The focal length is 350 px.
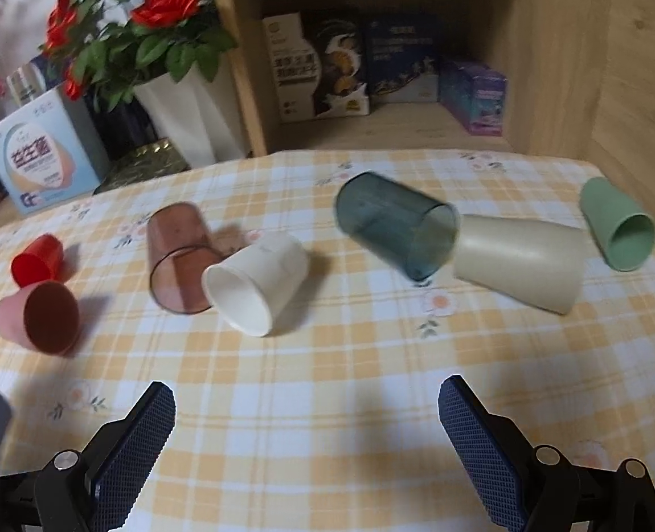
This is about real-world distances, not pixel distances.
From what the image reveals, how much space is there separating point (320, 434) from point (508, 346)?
15.5 centimetres

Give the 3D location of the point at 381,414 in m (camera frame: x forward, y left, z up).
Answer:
(0.215, -0.036, -0.096)

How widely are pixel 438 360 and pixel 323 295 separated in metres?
0.11

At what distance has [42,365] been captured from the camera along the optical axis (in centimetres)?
25.9

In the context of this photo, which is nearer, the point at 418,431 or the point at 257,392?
the point at 418,431

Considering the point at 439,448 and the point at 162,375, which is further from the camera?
the point at 162,375

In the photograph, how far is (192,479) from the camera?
187 mm

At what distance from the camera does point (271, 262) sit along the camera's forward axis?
0.835ft

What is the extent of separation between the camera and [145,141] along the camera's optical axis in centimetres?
69.5

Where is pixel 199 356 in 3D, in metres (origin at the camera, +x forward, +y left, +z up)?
(0.260, 0.101, -0.071)

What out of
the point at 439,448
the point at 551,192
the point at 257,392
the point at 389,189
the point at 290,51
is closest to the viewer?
the point at 439,448

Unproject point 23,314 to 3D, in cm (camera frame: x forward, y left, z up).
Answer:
(21.9, 26.3, -3.7)

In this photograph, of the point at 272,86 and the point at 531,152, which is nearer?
the point at 531,152

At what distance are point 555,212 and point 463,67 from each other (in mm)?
339

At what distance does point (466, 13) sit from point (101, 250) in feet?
2.56

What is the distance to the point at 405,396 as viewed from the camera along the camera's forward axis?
0.729ft

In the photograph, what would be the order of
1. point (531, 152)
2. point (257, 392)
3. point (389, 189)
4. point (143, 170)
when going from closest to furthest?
point (257, 392)
point (389, 189)
point (531, 152)
point (143, 170)

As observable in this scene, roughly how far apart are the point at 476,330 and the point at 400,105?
581mm

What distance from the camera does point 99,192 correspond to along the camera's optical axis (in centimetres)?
56.3

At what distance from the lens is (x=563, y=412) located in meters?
0.19

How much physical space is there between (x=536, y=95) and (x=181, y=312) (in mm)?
549

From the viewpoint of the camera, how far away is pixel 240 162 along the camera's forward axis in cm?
48.4

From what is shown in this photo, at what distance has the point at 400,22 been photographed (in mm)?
572
